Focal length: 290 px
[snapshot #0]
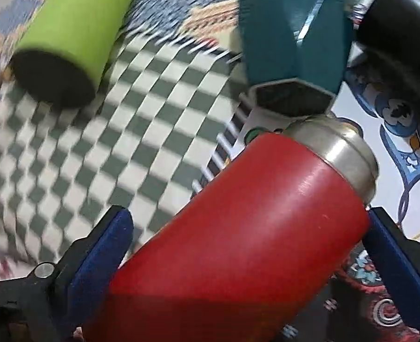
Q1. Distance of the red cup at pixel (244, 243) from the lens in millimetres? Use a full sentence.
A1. The camera is separated from the red cup at pixel (244, 243) by 86mm.

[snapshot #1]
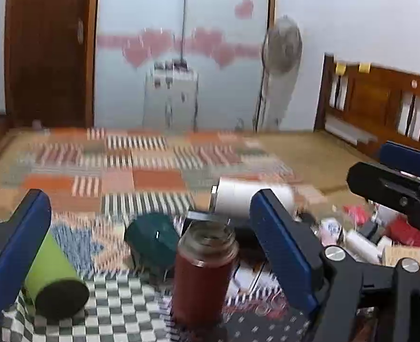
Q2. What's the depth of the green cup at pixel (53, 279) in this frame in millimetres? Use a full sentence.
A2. The camera is separated from the green cup at pixel (53, 279) by 259mm.

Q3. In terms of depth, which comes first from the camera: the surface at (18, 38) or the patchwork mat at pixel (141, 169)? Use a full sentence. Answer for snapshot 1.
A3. Between the patchwork mat at pixel (141, 169) and the surface at (18, 38), the nearer to the camera turns out to be the patchwork mat at pixel (141, 169).

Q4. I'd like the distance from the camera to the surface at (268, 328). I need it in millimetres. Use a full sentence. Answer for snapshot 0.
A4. The surface at (268, 328) lies at roughly 87mm from the camera.

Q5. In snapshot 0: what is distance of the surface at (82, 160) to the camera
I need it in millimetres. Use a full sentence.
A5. Seen from the camera, the surface at (82, 160) lies at a depth of 172mm.

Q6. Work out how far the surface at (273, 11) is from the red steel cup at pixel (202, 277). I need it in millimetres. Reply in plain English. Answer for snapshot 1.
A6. Straight-line distance, the surface at (273, 11) to the red steel cup at pixel (202, 277): 2571mm.

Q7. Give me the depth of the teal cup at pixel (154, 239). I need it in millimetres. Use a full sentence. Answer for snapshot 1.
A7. Seen from the camera, the teal cup at pixel (154, 239) lies at a depth of 368mm.

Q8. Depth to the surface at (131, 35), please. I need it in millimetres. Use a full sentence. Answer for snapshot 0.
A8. The surface at (131, 35) sits 204mm from the camera.

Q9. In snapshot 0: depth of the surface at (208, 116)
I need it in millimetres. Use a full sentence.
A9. The camera sees the surface at (208, 116) at a depth of 167mm.

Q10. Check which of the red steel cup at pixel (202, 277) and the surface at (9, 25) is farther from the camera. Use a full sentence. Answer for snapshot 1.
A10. Between the red steel cup at pixel (202, 277) and the surface at (9, 25), the more distant from the lens is the surface at (9, 25).

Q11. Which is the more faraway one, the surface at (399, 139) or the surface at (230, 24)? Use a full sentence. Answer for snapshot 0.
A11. Between the surface at (399, 139) and the surface at (230, 24), the one lying at greater depth is the surface at (230, 24).

